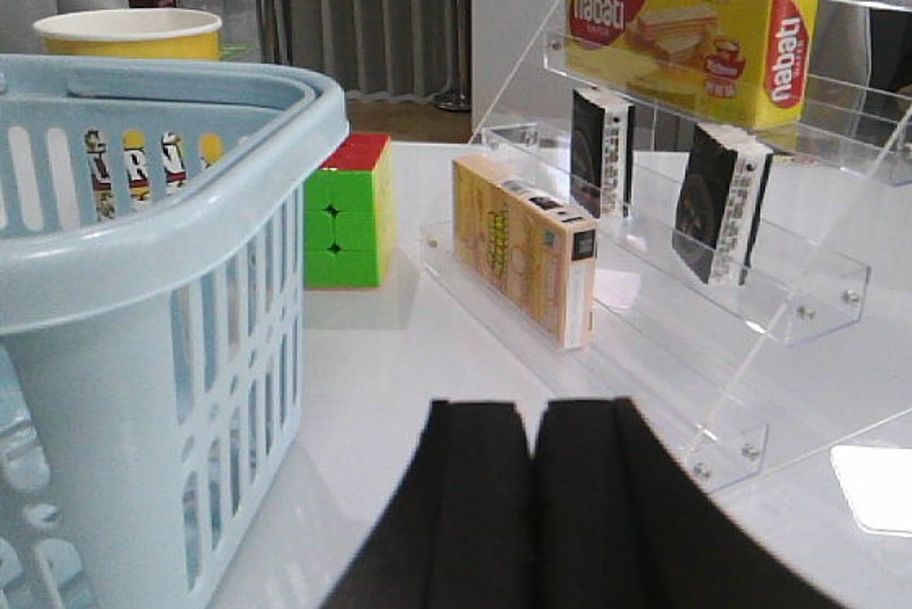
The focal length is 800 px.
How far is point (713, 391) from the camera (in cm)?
47.4
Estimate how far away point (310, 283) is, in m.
0.577
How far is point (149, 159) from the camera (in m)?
0.395
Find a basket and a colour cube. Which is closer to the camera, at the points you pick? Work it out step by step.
Basket: pixel (154, 175), depth: about 39.8 cm
Colour cube: pixel (349, 196), depth: about 54.8 cm
Comparison: 39.8 < 54.8
Closer to the camera: basket
